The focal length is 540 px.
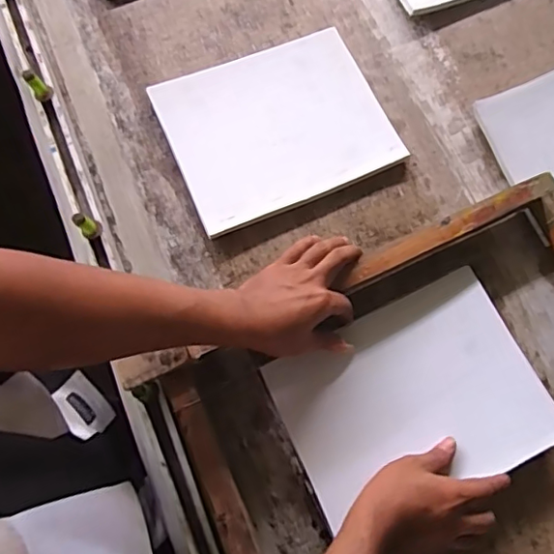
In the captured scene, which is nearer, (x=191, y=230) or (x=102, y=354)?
(x=102, y=354)

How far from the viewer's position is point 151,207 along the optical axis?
26.51 inches

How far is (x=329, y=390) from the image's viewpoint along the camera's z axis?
616 millimetres

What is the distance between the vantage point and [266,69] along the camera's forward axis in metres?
0.689

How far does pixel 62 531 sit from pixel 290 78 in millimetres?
532

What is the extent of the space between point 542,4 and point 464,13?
0.405 feet

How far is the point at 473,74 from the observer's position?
697 millimetres

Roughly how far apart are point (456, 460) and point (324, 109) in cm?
43.8

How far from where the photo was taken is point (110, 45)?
2.338 ft

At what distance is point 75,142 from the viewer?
2.233 ft

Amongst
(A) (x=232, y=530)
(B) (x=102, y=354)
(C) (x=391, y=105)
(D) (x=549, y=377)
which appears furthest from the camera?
(C) (x=391, y=105)

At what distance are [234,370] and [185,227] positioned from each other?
17.7 cm

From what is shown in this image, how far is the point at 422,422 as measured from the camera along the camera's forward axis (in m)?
0.599

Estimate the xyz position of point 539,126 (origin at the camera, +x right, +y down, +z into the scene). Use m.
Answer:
(0.348, -0.200, 0.668)

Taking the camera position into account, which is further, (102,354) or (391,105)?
(391,105)

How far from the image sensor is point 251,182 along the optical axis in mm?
666

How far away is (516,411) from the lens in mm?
586

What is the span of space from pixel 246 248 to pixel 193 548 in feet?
0.997

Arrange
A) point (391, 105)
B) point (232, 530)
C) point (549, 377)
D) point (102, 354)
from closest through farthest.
point (102, 354), point (232, 530), point (549, 377), point (391, 105)

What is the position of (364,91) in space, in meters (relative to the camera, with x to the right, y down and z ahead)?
(0.116, -0.248, 0.690)

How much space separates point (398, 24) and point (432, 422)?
0.527 meters

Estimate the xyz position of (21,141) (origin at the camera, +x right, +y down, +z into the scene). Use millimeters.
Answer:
(-690, -381, 1549)

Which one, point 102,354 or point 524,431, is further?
point 524,431
